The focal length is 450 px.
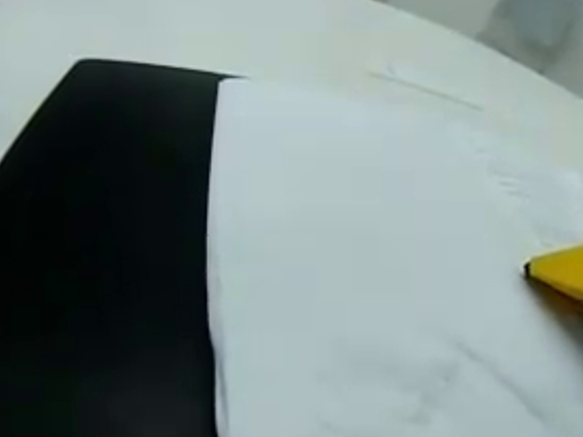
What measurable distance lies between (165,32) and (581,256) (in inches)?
14.96

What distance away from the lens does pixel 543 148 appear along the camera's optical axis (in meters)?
0.471

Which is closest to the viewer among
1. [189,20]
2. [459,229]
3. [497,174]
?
[459,229]

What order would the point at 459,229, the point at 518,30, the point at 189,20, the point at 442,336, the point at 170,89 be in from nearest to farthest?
the point at 442,336
the point at 459,229
the point at 170,89
the point at 189,20
the point at 518,30

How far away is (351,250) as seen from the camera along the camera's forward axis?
7.83 inches

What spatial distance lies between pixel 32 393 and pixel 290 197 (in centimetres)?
14.6

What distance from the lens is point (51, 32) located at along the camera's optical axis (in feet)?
1.104

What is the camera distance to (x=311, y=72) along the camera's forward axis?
386 millimetres

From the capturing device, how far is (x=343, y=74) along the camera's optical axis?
0.408 meters

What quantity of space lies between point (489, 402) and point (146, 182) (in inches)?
7.00

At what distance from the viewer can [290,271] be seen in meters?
0.179

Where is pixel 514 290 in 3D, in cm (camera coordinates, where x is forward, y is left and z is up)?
(20.8, -11.5, -3.5)

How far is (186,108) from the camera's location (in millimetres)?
271

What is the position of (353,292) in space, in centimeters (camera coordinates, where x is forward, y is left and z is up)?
(17.8, -2.5, -3.0)

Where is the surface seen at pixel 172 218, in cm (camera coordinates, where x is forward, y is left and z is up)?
(18.9, 5.2, 0.1)

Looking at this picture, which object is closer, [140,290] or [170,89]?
[140,290]

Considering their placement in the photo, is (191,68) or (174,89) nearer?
(174,89)

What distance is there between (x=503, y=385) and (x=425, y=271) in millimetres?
66

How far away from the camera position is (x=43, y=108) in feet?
0.769

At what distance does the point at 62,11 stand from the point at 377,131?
35.3cm

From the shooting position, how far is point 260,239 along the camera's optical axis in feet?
0.622

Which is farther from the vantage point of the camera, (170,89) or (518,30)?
(518,30)

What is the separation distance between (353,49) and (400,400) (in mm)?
450
